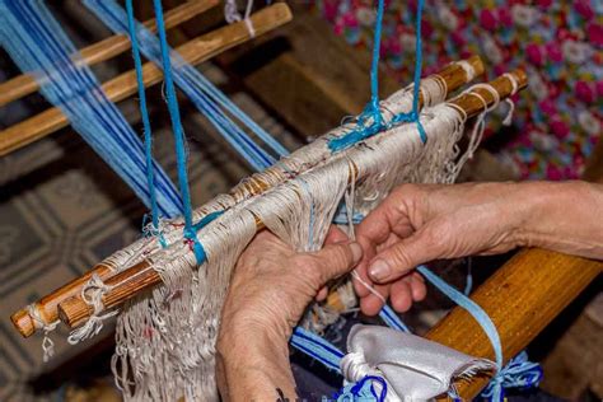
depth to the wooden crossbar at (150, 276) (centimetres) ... 105.2
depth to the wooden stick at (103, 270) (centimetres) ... 105.4
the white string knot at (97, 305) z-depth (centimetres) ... 103.2
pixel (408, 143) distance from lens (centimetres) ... 120.1
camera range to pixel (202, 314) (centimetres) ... 113.5
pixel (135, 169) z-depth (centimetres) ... 123.2
